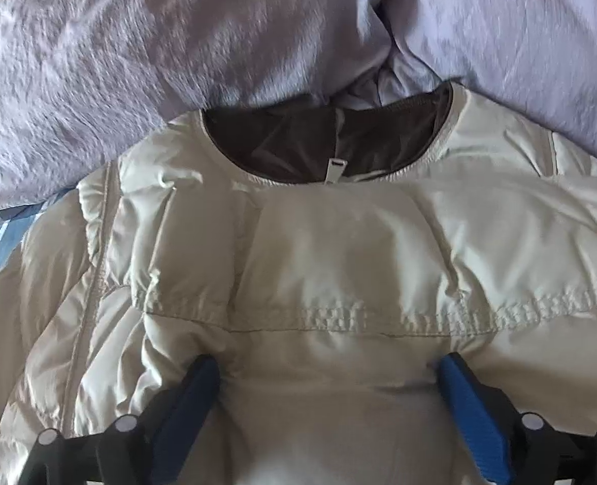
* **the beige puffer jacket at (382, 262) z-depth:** 122mm
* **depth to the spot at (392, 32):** 210mm
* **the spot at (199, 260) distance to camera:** 123mm
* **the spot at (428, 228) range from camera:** 128mm
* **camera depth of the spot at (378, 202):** 139mm
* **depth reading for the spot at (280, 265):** 126mm
